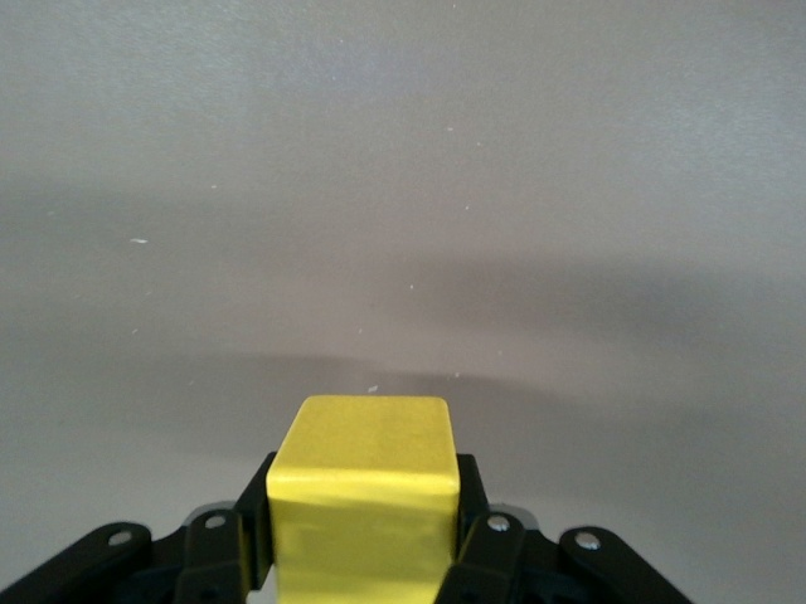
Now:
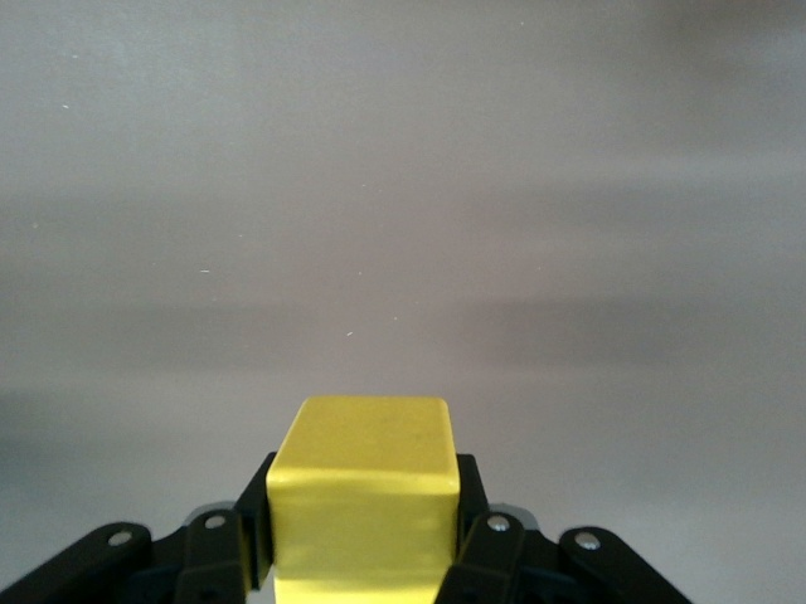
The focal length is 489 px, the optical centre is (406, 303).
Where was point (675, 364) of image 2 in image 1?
out of view
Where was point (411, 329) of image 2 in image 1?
[479, 396]
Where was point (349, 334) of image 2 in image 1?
[371, 388]
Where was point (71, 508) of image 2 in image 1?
out of view
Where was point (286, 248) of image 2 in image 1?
[290, 221]
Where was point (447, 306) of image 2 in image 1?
[550, 367]
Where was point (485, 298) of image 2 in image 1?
[617, 364]
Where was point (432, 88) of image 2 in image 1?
out of view
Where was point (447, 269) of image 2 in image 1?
[565, 304]
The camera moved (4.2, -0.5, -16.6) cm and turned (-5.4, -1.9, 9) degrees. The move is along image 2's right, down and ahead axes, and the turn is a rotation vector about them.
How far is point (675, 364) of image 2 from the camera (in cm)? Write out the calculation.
Same point in image 1: out of view, so can't triangulate
Depth by eye: about 40.0 cm
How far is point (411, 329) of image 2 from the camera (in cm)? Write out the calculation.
Same point in image 1: (479, 396)
Lens distortion: small
Corrected for the turn = (479, 396) rotated by (5.4, 1.9, -9) degrees = (505, 336)
Parallax in x = 505 - 411 = 94 px
Pixels from centre = 505 - 406 = 99 px
Depth = (focal length * move right - pixels from centre * move ahead) / parallax = (489 * 4.2 - 99 * (-16.6)) / 94 = (2053.8 - (-1643.4)) / 94 = 3697.2 / 94 = 39.3 cm
